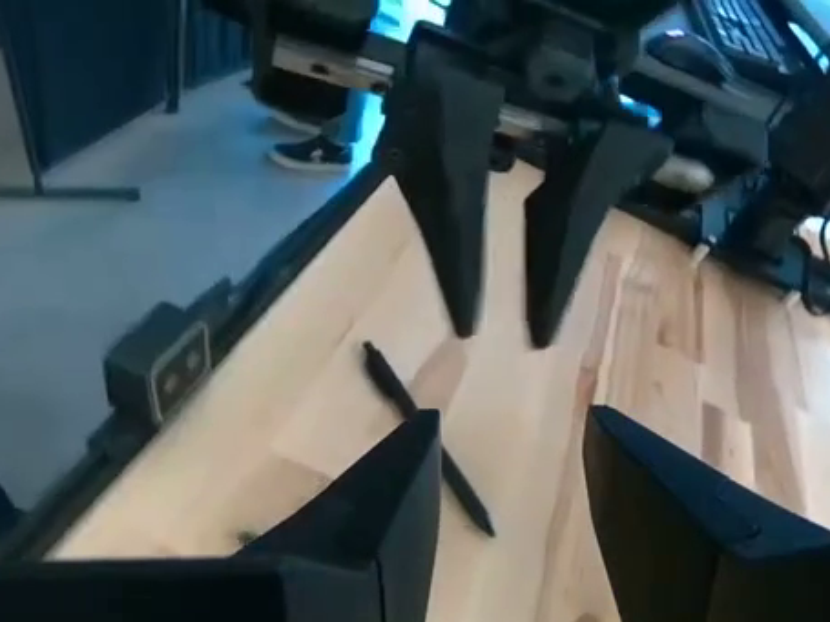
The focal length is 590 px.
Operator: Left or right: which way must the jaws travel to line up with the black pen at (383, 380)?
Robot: Hmm, left.
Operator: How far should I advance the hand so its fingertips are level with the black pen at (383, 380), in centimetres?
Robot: About 24.5 cm along the axis.
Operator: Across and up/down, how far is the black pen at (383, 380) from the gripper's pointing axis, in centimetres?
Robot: It's 5.6 cm left and 10.5 cm down.
